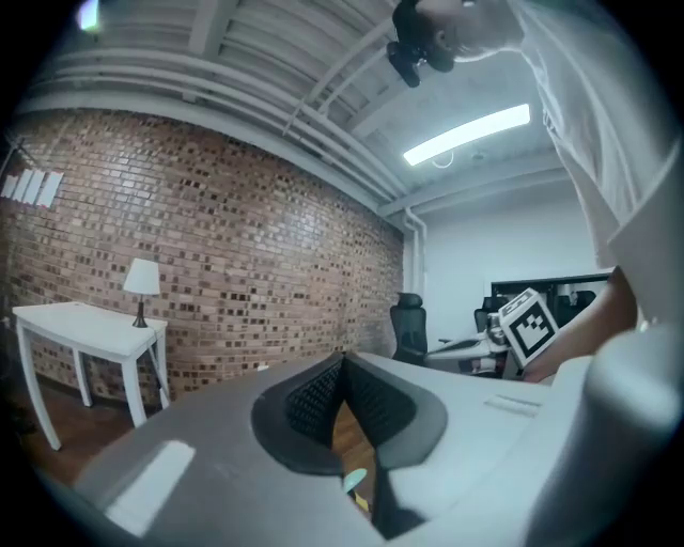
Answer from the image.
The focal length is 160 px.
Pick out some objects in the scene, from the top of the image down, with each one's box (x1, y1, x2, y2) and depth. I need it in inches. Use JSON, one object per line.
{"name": "black office chair", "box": [390, 293, 428, 366], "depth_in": 64.5}
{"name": "black office chair", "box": [473, 309, 489, 333], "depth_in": 60.0}

